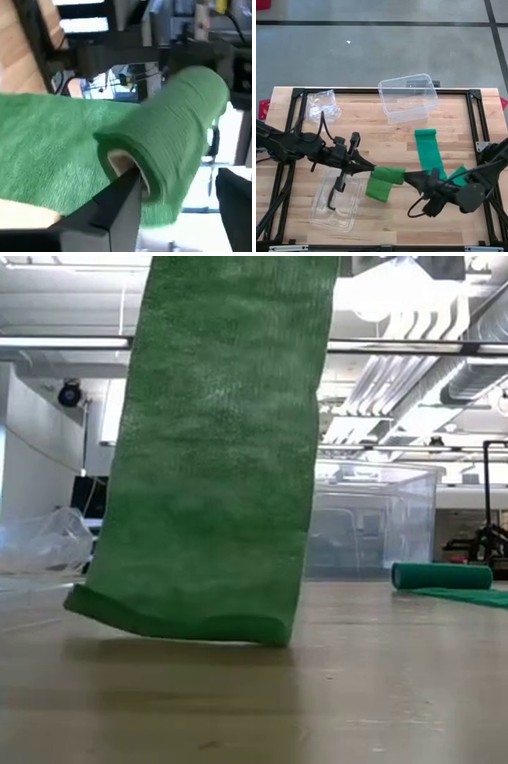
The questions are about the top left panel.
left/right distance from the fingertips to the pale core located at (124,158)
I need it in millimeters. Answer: 25 millimeters to the left, roughly.
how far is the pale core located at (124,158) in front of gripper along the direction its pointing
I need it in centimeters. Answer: About 0.6 centimeters along the axis.
